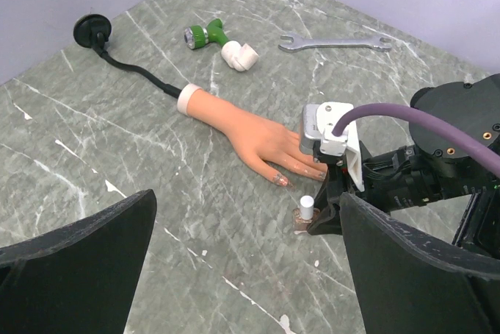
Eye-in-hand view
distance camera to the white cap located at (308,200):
36.0 cm
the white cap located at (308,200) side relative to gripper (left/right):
right
